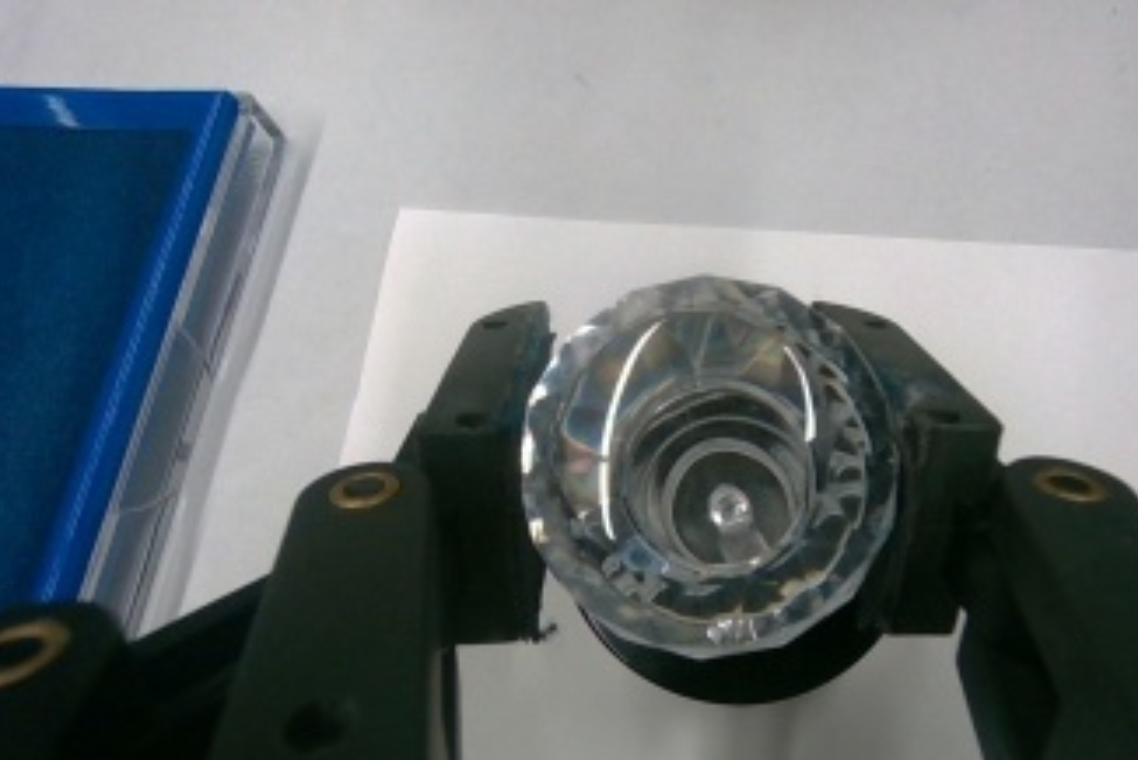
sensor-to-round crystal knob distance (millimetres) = 87
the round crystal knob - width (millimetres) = 41
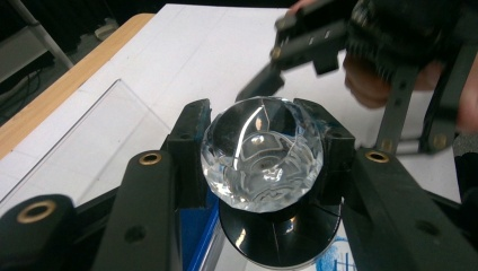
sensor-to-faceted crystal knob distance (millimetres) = 84
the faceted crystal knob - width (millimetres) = 41
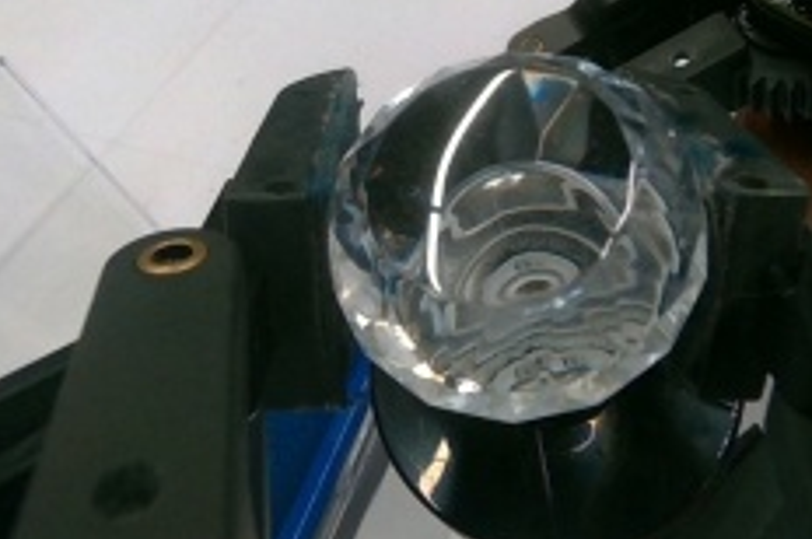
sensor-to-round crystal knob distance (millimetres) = 85
